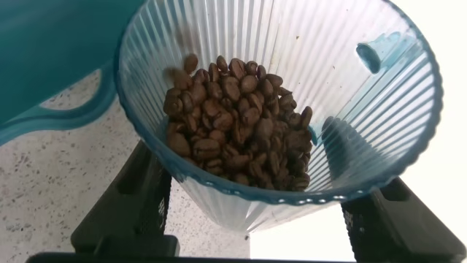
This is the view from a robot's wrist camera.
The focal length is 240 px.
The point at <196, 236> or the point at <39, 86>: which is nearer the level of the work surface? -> the point at <196, 236>
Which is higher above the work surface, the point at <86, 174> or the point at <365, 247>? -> the point at <365, 247>
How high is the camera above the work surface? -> 20.8 centimetres
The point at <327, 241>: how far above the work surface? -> 16.0 centimetres
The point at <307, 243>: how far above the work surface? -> 12.5 centimetres
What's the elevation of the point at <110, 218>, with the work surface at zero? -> 14.6 centimetres
